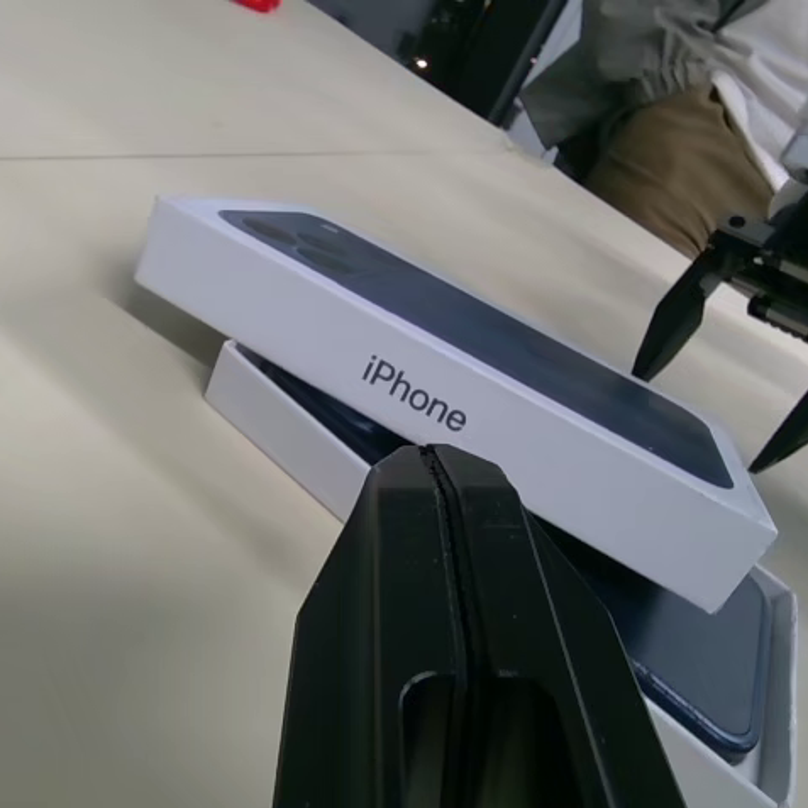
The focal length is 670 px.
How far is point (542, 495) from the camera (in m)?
0.166
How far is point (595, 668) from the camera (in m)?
0.060
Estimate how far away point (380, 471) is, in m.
0.082
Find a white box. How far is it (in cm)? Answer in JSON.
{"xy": [656, 490], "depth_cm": 16.0}
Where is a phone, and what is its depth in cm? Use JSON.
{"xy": [705, 698], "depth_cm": 16.2}
